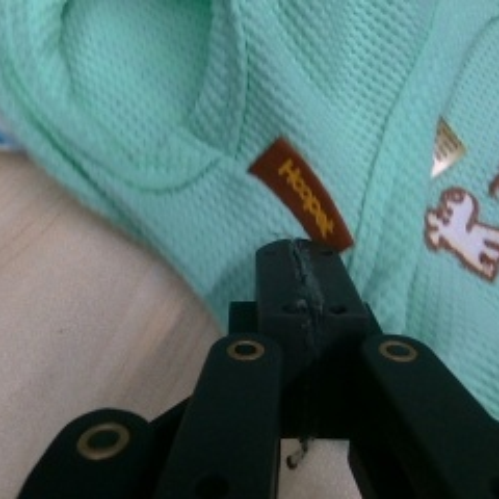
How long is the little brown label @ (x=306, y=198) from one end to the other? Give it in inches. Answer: At full length, the little brown label @ (x=306, y=198) measures close to 1.1 in.
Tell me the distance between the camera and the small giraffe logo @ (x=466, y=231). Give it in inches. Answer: The distance from the camera to the small giraffe logo @ (x=466, y=231) is 4.0 in.
